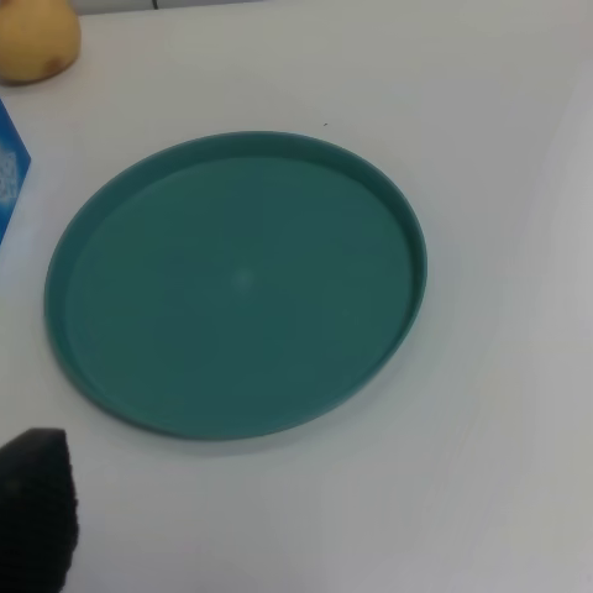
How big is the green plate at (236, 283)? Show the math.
Physical size ≈ 22.7 cm
Edges: (50, 332), (422, 239)
Size in the image = sqrt((422 - 50)^2 + (332 - 239)^2) = 383 px
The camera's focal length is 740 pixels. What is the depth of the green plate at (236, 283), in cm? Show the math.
Depth = focal length * physical size / size in the image = 740 * 22.7 / 383 = 43.9 cm
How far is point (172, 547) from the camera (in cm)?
36.7
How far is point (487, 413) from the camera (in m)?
0.402
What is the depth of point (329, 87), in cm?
56.8
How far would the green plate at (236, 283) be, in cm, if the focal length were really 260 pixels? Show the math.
Depth = focal length * physical size / size in the image = 260 * 22.7 / 383 = 15.4 cm
